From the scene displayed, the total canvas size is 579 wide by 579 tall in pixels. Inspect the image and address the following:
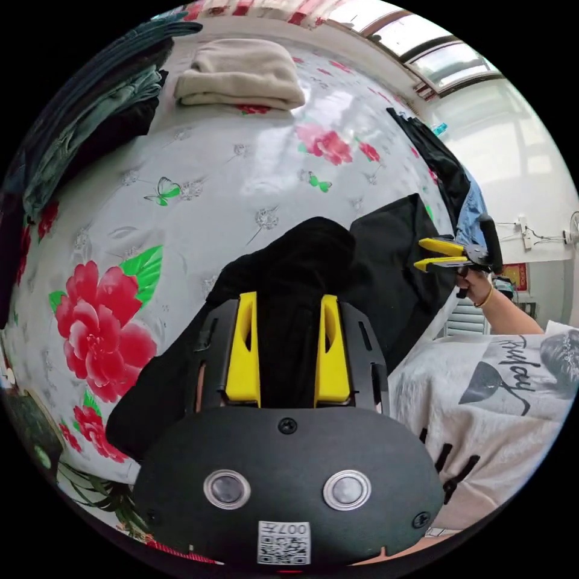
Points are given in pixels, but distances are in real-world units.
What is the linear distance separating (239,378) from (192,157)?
0.29m

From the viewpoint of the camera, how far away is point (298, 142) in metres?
0.25

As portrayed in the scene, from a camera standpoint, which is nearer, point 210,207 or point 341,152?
point 210,207

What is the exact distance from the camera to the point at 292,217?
0.23 metres

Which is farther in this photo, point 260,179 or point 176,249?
point 260,179

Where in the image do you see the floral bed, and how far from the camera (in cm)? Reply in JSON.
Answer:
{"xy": [199, 175], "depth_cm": 18.3}

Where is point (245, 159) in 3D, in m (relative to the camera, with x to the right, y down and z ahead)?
(-0.072, -0.210, 0.210)

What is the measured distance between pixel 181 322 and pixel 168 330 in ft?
0.07

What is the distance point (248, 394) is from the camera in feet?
0.20

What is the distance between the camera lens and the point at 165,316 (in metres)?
0.17

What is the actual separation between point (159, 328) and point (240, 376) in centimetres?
16.6

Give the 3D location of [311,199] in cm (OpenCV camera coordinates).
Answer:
(3.2, -15.3, 24.9)

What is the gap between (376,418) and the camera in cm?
4.6

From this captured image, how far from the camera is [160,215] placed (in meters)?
0.16

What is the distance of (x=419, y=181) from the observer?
1.407 ft

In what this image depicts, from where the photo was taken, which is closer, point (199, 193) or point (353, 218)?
point (199, 193)

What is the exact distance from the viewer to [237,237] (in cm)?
20.4
